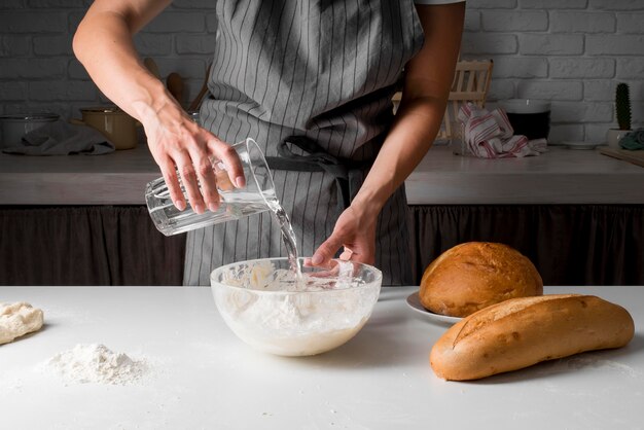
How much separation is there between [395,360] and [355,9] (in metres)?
0.64

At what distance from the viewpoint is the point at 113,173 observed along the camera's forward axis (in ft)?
6.93

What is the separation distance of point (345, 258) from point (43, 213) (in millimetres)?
1261

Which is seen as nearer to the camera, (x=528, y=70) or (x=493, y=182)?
(x=493, y=182)

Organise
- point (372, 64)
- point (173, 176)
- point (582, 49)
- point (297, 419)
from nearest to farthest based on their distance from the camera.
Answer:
point (297, 419)
point (173, 176)
point (372, 64)
point (582, 49)

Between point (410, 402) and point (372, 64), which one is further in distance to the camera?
point (372, 64)

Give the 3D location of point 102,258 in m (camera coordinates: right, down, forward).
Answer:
(-0.58, 0.11, 2.19)

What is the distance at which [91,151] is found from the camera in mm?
2412

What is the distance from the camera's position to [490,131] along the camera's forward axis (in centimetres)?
237

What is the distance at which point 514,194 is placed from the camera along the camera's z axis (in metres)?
2.14

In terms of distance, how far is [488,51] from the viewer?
9.03 feet

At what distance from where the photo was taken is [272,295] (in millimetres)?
844

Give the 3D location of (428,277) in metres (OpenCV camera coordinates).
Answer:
(0.13, 0.08, 1.03)

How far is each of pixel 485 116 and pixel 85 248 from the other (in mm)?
1181

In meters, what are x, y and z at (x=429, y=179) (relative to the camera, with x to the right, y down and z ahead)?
(0.27, -0.09, 2.13)

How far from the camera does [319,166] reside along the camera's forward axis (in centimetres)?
136

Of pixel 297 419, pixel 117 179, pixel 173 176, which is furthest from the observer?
pixel 117 179

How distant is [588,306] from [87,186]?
5.02 feet

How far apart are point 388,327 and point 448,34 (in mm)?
588

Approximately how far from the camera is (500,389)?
796 millimetres

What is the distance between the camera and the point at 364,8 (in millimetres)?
1312

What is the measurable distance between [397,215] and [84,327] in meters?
0.64

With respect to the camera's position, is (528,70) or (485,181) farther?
(528,70)
